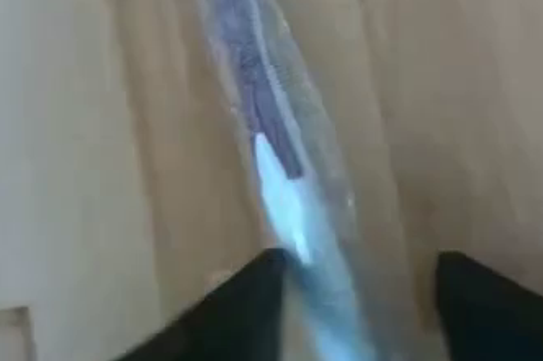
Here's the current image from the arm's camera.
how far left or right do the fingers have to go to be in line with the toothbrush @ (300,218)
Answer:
Left 0.5 inches
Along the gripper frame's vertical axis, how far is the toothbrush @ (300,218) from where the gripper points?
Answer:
Up 0.8 inches
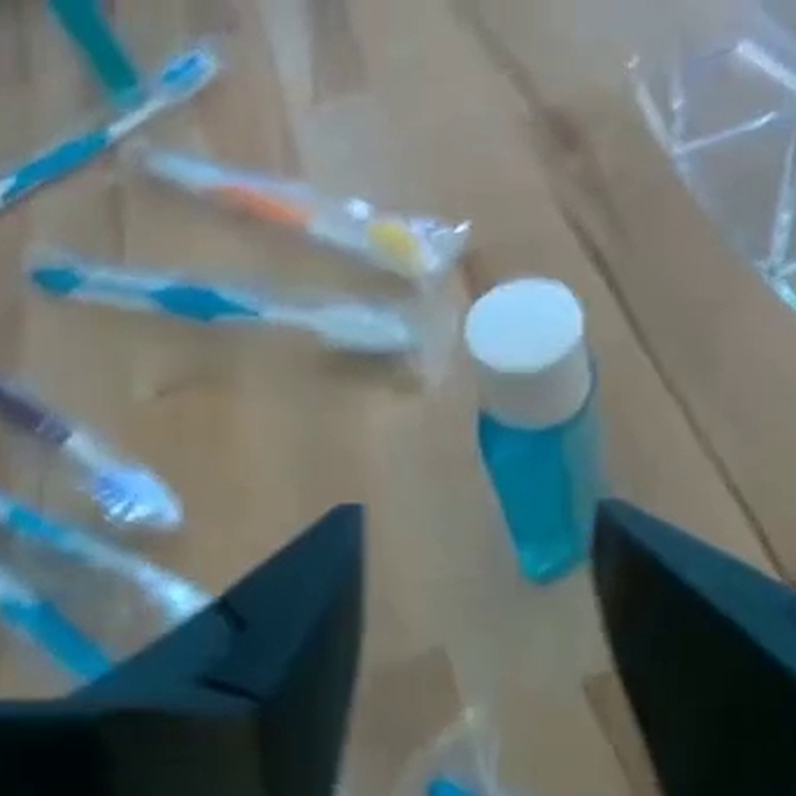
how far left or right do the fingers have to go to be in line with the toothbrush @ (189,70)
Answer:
Left 5.1 inches
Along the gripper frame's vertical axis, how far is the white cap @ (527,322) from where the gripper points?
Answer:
Up 0.9 inches
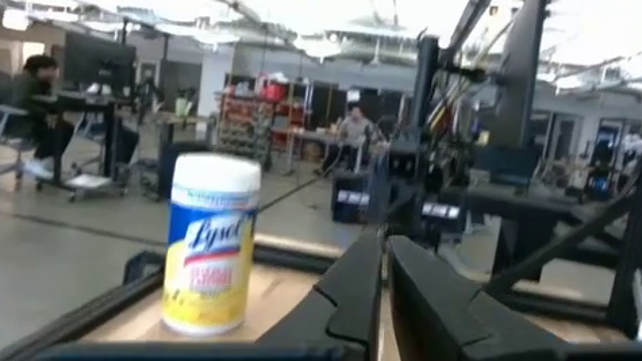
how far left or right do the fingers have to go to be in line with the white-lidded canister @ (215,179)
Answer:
Left 6.5 inches
